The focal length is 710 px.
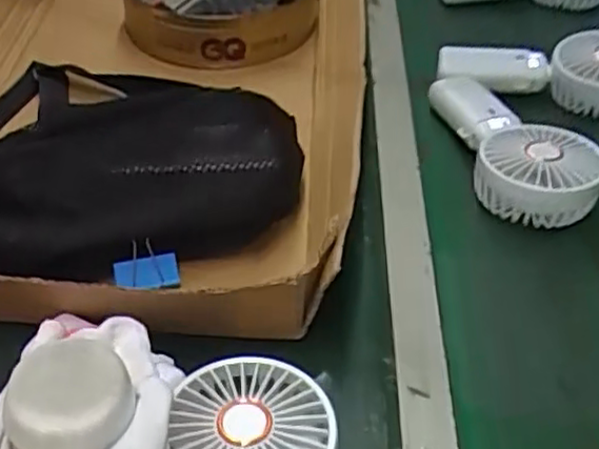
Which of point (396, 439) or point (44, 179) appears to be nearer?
point (396, 439)

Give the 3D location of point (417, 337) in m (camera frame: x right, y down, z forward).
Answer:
(0.072, 0.071, 0.450)

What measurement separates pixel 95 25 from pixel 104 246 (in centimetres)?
37.5

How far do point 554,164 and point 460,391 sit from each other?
0.199 m

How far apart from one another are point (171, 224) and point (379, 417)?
168 millimetres

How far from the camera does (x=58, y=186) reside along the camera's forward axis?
45.3cm

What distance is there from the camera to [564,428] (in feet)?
1.352

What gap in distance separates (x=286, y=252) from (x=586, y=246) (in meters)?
0.225

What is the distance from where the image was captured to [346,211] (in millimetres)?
454

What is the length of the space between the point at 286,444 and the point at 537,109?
1.480 ft

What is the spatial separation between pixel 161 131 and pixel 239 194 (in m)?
0.066

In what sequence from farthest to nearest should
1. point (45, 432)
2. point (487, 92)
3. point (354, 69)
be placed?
1. point (354, 69)
2. point (487, 92)
3. point (45, 432)

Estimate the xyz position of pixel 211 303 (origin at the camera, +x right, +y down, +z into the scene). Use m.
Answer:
(-0.050, 0.045, 0.399)

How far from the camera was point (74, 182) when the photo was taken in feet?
1.483

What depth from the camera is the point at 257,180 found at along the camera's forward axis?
18.95 inches

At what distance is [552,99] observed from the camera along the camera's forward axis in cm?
67.5

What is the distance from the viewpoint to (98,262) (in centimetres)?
44.2

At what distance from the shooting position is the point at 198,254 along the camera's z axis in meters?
0.467

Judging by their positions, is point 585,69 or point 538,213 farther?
point 585,69

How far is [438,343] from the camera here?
0.453 meters

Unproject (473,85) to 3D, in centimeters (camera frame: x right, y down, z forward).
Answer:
(15.0, -12.0, 65.4)

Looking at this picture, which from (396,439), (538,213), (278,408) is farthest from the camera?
(538,213)

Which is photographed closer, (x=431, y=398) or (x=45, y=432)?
(x=45, y=432)
